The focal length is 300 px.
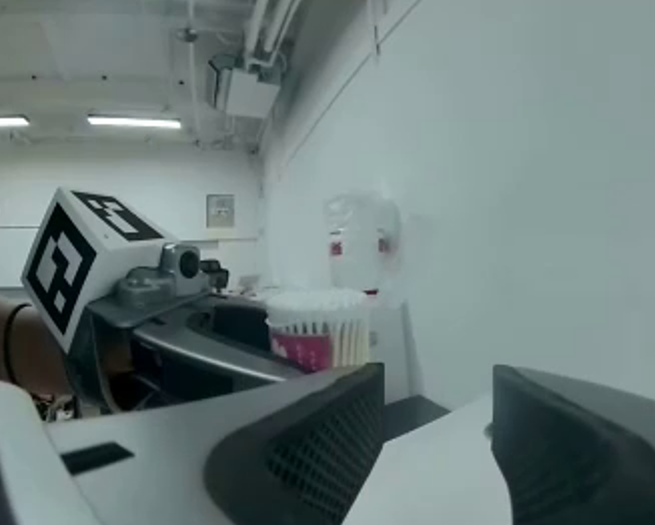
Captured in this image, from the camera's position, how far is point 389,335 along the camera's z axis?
1232 millimetres

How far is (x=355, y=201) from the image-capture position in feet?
4.108

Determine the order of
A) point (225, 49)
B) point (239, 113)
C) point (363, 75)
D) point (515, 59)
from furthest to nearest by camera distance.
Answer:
point (239, 113), point (225, 49), point (363, 75), point (515, 59)

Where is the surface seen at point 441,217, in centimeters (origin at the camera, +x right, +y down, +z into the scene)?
(38.7, -15.3, 98.9)

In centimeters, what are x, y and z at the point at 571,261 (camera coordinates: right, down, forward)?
(54.7, 1.6, 54.2)

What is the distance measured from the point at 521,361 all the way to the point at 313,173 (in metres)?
2.043

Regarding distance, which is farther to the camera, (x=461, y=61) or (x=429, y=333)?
(x=429, y=333)

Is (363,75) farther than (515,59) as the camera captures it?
Yes

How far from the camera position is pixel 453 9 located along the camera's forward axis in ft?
2.643

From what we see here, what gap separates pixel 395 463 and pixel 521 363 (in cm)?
53.9

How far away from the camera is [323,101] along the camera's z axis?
2.146 m

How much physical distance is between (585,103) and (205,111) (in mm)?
4392

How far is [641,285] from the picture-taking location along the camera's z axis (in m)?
0.387

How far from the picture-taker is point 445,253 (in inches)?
38.86

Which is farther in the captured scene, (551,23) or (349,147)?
(349,147)

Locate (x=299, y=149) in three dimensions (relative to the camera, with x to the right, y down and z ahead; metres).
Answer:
(-0.299, -1.036, 2.808)

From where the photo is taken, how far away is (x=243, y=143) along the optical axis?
5.010m

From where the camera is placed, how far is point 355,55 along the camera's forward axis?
5.226ft

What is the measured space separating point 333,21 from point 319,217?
1.530 metres

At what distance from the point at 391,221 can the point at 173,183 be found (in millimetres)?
4644

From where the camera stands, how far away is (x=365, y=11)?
1459 mm

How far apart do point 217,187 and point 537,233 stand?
16.889ft

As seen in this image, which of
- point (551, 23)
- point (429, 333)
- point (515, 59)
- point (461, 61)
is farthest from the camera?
point (429, 333)
